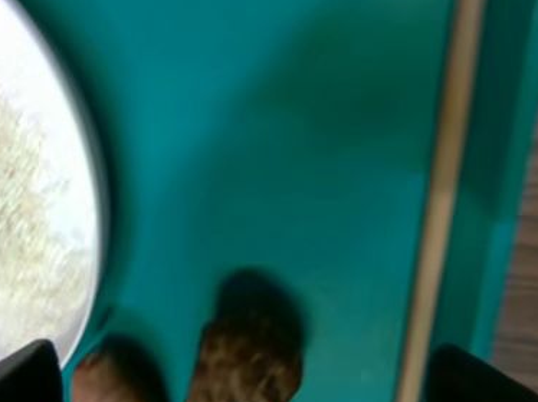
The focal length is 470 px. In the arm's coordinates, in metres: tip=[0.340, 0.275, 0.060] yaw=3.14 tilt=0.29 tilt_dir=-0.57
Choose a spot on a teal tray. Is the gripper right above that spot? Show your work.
Teal tray: pixel (251, 49)
Going straight down, the gripper lands at: (289, 252)
Offset right in the image ≈ -0.013 m
Offset up in the image ≈ 0.064 m
Image right, in the arm's axes = (cos(yaw), sin(yaw)) = (cos(3.14), sin(3.14)) = (-1.000, 0.002)
Image up, in the arm's axes = (-sin(yaw), cos(yaw)) = (-0.002, -1.000)
Move = offset right * image right + offset up * image up = -0.013 * (-1.000, 0.002) + 0.064 * (-0.002, -1.000) = (0.013, -0.064) m
Target = tip + move = (0.340, 0.275) + (0.013, -0.064) = (0.353, 0.211) m
Distance to move = sqrt(0.013^2 + (-0.064)^2) = 0.065 m
Lined up (within 0.02 m)? 0.065 >= 0.02, so no
